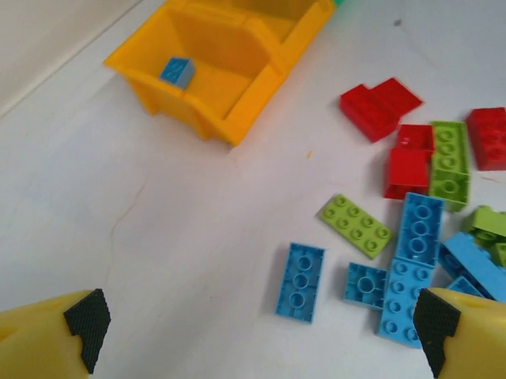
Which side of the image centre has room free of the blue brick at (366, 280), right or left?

Left

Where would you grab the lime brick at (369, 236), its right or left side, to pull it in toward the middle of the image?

Left

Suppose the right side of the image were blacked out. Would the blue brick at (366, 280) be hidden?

Yes

